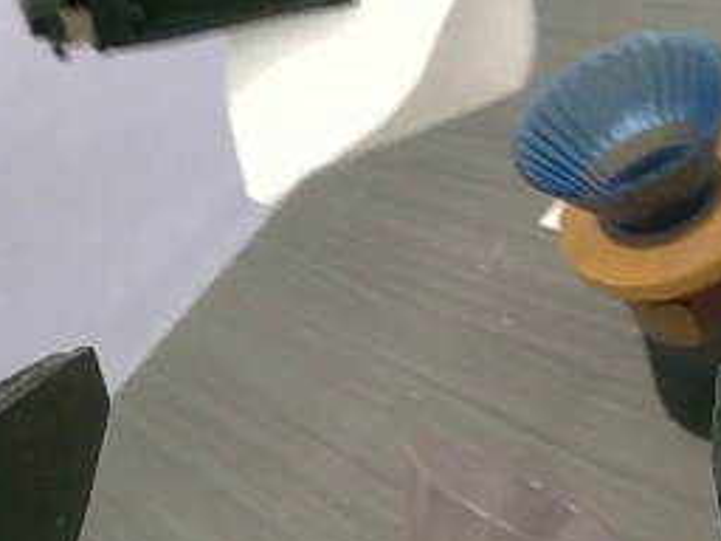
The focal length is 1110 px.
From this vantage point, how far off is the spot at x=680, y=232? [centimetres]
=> 45.6 centimetres.
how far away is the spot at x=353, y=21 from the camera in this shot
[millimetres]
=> 338 millimetres.
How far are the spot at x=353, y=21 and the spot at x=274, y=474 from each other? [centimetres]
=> 42.9 centimetres.
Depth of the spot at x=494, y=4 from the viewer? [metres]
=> 0.306 metres.
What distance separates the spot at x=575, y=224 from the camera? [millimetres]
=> 495 millimetres.
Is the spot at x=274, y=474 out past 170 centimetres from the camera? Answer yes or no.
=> No.
